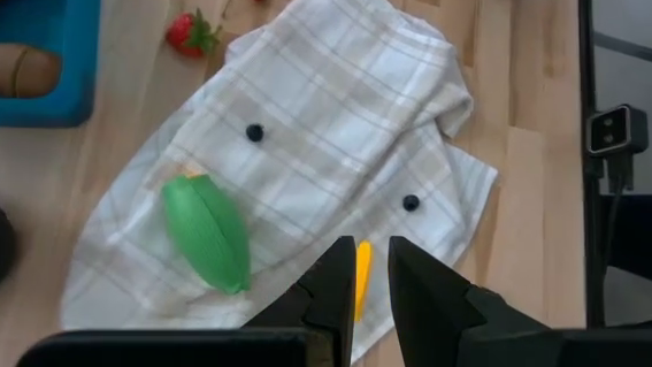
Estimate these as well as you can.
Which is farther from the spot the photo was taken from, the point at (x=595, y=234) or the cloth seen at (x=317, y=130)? point at (x=595, y=234)
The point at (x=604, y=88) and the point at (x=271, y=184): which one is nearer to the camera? point at (x=271, y=184)
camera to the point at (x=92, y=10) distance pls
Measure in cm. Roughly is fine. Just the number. 31
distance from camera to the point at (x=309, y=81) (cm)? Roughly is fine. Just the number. 33
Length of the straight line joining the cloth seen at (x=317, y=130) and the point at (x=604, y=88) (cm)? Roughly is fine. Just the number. 172
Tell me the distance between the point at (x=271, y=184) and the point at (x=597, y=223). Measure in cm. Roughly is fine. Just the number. 35
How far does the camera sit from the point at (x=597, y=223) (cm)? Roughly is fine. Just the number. 38
